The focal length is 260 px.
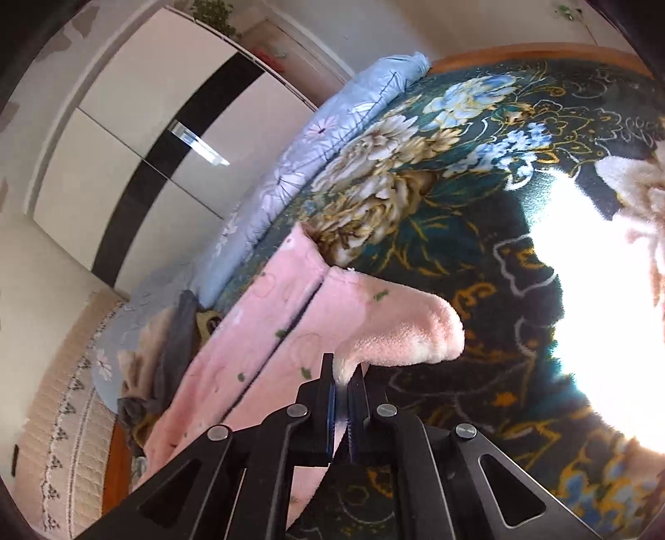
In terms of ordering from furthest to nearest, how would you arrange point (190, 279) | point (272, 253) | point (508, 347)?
point (190, 279)
point (272, 253)
point (508, 347)

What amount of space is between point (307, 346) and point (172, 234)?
185.8 cm

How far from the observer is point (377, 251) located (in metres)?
0.252

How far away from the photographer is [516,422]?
0.091 m

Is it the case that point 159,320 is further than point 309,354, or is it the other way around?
point 159,320

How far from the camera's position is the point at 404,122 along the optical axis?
0.403 metres

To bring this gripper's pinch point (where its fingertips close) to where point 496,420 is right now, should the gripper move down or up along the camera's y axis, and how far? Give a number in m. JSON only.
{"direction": "down", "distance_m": 0.030}

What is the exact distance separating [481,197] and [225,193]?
70.51 inches

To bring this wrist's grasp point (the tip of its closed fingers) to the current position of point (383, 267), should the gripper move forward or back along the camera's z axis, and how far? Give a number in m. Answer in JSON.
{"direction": "forward", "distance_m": 0.101}

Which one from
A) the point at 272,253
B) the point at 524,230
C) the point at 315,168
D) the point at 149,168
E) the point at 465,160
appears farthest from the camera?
the point at 149,168

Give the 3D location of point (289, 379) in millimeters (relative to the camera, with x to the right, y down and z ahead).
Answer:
(-46, 87, 236)

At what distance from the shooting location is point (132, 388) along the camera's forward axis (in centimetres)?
42.5

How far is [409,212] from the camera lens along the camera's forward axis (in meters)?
0.247

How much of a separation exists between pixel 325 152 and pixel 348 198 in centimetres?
28.2

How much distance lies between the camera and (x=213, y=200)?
1.592 m

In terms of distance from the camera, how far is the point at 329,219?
38.2 centimetres

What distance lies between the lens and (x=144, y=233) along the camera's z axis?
1.496 m

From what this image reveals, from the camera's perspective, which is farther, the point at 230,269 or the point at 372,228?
the point at 230,269

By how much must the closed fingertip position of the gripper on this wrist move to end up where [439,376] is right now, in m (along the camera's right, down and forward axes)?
(0.062, 0.015, 0.009)

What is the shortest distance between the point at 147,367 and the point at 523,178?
2.473 feet

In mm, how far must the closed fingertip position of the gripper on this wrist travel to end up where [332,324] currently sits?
105

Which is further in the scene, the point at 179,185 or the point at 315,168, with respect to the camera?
the point at 179,185

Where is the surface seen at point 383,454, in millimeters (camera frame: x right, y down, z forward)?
(14, 49, 64)

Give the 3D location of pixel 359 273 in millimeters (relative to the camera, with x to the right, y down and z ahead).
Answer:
(23, -17, 245)

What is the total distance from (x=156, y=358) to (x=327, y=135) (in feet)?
2.374

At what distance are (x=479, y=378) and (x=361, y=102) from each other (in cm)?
68.6

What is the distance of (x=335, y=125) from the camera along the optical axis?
57.8 cm
